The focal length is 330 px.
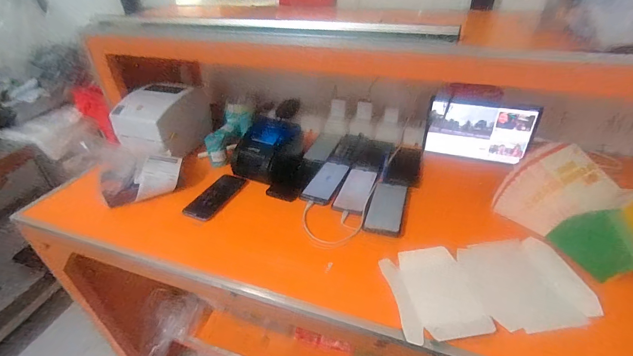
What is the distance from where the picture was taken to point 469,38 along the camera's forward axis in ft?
2.72

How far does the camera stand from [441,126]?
0.84 metres

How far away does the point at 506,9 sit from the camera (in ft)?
2.49

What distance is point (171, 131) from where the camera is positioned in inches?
34.25

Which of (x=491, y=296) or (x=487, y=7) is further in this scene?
(x=487, y=7)

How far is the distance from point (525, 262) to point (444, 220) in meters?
0.22

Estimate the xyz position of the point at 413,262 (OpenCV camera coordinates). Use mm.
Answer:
(180, 157, 609)

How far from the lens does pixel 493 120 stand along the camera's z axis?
0.79 m

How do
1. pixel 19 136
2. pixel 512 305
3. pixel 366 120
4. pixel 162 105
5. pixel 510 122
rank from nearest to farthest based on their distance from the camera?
1. pixel 512 305
2. pixel 510 122
3. pixel 162 105
4. pixel 366 120
5. pixel 19 136

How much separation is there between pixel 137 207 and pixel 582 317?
908 millimetres

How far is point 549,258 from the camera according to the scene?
55.9cm

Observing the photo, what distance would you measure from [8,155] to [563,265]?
191.2 centimetres

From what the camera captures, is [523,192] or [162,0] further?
[162,0]

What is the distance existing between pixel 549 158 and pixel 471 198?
0.23 meters

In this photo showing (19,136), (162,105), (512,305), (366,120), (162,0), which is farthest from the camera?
(19,136)

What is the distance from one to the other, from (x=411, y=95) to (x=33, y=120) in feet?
4.67

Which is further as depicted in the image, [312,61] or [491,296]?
[312,61]

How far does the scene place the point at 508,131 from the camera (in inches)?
30.95

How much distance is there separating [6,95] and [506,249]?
163.1 centimetres

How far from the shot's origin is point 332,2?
2.921 feet

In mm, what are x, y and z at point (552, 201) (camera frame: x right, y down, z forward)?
(424, 43, 592)

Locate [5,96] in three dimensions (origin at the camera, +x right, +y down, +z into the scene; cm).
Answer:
(-112.5, -29.5, 119.0)

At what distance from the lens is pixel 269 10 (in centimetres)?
96.3
